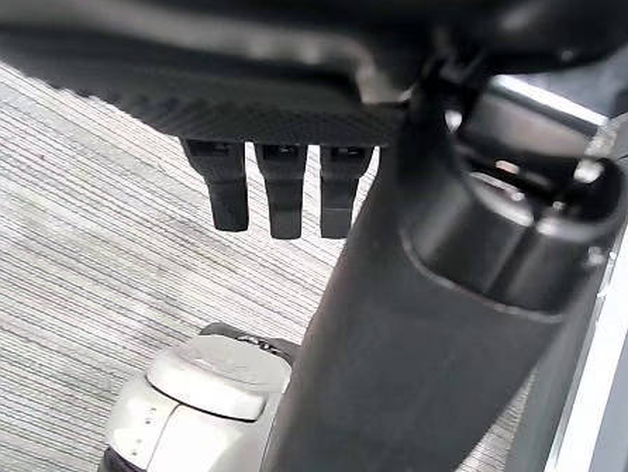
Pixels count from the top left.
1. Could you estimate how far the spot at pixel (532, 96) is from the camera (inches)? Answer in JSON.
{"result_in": 2.0}
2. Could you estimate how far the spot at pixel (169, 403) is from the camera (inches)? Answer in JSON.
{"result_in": 7.6}
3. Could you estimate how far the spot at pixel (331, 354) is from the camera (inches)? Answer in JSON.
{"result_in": 2.4}
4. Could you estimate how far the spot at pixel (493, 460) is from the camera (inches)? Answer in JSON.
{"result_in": 23.7}
